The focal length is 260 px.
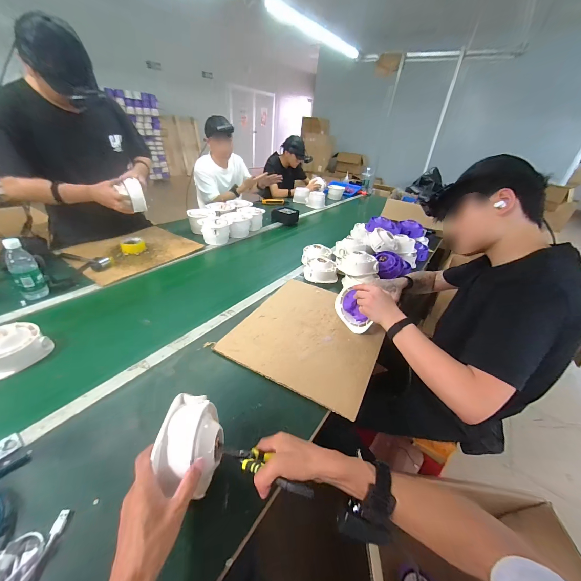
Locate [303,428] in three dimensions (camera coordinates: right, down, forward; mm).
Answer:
(25, 277, 523)

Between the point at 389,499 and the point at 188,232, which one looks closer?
the point at 389,499

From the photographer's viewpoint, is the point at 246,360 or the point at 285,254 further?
the point at 285,254

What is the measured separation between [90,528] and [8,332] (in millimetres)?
479

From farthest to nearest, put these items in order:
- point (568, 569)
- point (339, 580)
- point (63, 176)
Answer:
point (63, 176) → point (568, 569) → point (339, 580)

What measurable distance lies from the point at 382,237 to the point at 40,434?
1.10 metres

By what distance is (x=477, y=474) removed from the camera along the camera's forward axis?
1.09 m

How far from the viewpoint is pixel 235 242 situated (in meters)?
1.26

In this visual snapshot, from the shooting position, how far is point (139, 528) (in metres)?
0.29

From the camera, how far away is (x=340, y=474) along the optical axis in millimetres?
351

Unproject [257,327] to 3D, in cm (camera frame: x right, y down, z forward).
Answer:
(-9.4, 10.6, 74.4)

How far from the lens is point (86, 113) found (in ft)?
3.19

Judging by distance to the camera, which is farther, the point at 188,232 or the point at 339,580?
the point at 188,232

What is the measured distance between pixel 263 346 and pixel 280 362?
0.07 meters

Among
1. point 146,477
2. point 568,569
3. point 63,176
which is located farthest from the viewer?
point 63,176

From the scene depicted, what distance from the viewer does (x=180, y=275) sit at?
0.98m

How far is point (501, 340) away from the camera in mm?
553

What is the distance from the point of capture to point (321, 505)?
0.55m

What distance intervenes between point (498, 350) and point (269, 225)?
1158mm

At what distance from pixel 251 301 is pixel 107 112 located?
95.4 cm

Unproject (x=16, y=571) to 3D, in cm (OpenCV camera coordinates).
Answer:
(-34.4, 35.3, 32.8)

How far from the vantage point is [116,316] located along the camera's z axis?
756 mm

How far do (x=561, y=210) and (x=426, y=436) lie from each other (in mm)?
2055
